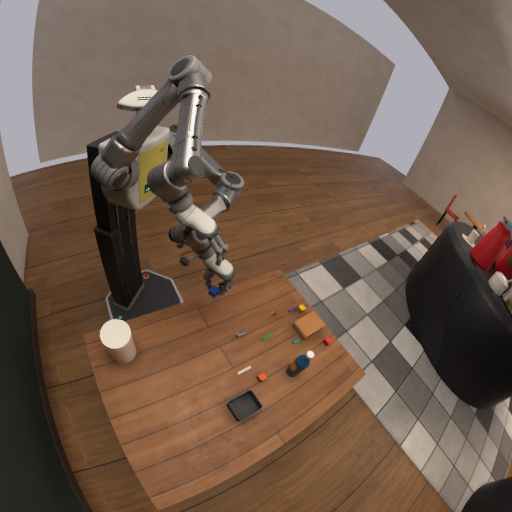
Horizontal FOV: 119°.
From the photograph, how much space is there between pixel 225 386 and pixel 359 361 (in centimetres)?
154.9

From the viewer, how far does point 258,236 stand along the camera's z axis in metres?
2.771

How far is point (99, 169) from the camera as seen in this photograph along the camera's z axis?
2.002 ft

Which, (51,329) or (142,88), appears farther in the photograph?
(51,329)

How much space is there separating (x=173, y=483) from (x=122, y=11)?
16.048 feet

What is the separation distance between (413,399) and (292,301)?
1.755 metres

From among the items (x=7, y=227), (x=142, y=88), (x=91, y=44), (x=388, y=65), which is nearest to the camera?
(x=142, y=88)

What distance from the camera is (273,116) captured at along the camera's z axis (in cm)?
504.2

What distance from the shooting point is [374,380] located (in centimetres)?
176.5

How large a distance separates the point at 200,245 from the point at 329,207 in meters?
3.435

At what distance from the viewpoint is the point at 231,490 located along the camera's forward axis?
997 millimetres

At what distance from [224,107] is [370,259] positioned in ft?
12.829

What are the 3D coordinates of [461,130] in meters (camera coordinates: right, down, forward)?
(5.844, -3.569, 4.590)

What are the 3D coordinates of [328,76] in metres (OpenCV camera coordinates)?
(1.822, -4.512, 4.840)

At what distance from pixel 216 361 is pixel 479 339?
92.55 inches

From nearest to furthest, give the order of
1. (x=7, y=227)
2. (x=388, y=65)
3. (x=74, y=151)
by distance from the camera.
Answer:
(x=7, y=227), (x=74, y=151), (x=388, y=65)

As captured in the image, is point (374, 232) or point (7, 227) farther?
point (374, 232)

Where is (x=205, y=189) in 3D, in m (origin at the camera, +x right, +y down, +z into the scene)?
(-0.690, -0.909, 3.225)

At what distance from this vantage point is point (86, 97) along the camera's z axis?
2.666 metres

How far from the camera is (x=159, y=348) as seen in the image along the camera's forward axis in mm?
837

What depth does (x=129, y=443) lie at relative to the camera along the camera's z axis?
55.5 cm

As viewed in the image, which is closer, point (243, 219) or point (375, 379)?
point (375, 379)

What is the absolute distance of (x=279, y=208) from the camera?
10.936 feet
